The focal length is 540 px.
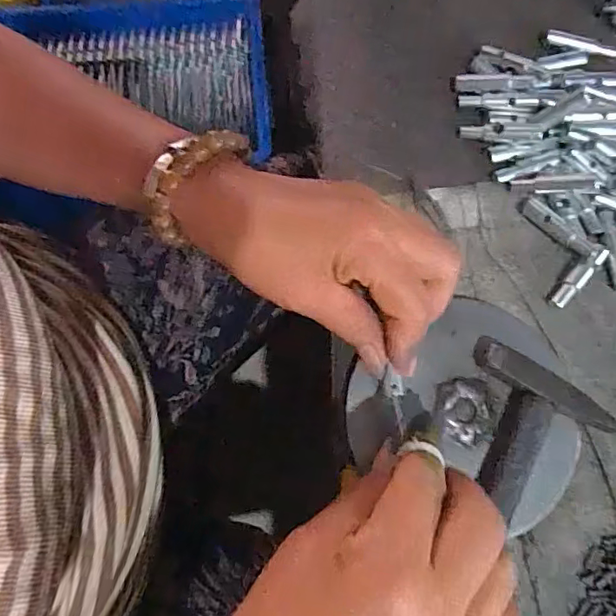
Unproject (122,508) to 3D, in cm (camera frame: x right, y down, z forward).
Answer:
(-11.9, 12.8, 36.2)

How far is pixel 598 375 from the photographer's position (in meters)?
0.312

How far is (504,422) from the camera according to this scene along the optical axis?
0.288 metres

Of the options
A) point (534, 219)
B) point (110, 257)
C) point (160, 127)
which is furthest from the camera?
point (110, 257)

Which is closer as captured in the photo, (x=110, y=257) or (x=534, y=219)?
(x=534, y=219)

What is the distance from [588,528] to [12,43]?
42.7 centimetres

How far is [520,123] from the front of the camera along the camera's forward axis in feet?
1.123

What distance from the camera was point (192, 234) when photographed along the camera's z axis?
27.9 cm

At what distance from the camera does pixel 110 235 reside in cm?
48.7

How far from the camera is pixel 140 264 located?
1.591ft

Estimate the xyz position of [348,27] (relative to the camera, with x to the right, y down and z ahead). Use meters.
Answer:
(0.030, -0.206, 0.379)

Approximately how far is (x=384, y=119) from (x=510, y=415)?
0.206m

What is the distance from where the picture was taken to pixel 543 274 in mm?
325

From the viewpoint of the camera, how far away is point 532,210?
1.098ft

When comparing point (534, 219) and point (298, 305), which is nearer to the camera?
point (298, 305)

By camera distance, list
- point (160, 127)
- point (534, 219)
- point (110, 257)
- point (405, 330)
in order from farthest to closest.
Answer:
1. point (110, 257)
2. point (534, 219)
3. point (160, 127)
4. point (405, 330)

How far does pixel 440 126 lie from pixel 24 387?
291 mm

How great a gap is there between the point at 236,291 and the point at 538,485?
0.309 metres

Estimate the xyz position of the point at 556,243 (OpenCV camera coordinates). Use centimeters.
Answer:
(15.5, -4.2, 32.7)

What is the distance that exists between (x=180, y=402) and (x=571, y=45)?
43.5 centimetres

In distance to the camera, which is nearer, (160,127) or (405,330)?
(405,330)

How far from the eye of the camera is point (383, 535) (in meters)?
0.206

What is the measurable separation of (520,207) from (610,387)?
12.0 cm
